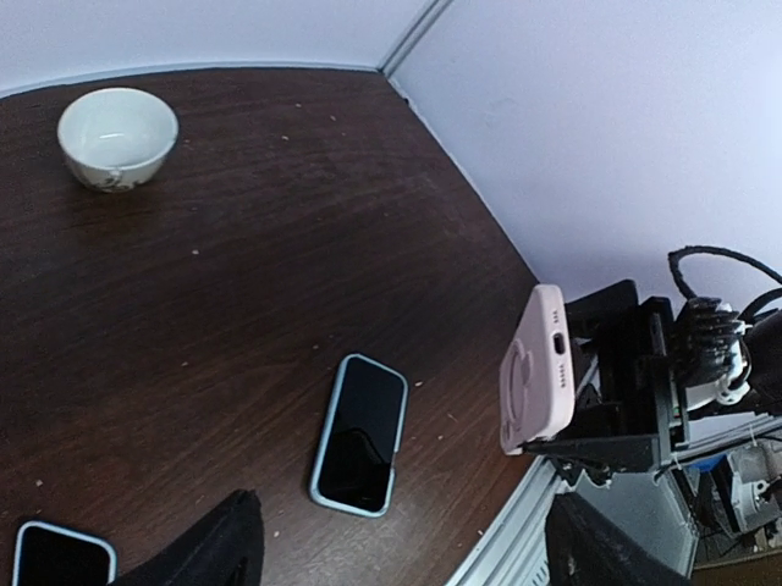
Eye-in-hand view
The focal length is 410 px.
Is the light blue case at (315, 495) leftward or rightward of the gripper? left
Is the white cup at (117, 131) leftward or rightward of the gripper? left
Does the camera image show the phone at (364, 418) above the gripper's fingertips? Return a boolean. true
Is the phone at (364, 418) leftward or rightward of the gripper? left
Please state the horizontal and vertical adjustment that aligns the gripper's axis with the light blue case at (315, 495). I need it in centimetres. 7.6 left, then 19.2 down
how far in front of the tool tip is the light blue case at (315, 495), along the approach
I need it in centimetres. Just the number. 16.1
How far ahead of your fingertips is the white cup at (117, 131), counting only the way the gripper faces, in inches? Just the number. 12.0
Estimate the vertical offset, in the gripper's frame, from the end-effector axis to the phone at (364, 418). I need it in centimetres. 16.8 down
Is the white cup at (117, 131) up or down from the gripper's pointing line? up
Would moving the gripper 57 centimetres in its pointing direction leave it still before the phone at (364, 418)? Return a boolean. false
